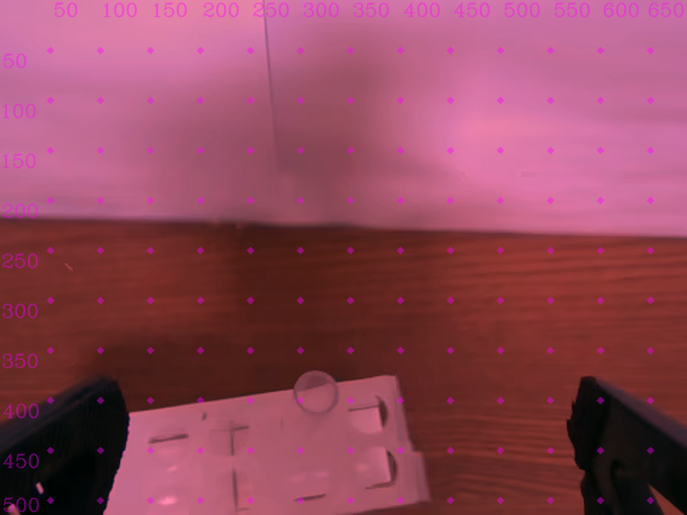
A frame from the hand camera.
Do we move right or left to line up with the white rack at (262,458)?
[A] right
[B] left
[B] left

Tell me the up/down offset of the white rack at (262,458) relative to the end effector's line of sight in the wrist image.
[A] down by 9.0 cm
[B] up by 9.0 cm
[A] down by 9.0 cm

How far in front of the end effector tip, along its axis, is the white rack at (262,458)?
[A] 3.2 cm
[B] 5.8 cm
[B] 5.8 cm

